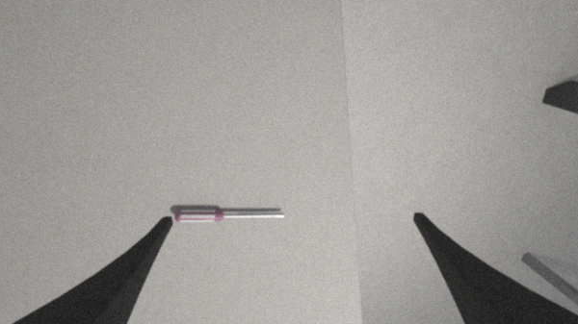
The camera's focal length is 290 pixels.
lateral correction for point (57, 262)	left
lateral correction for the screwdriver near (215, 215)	left
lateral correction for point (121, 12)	left
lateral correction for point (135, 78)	left
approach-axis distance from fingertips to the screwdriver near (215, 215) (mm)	156
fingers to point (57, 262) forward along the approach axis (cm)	12
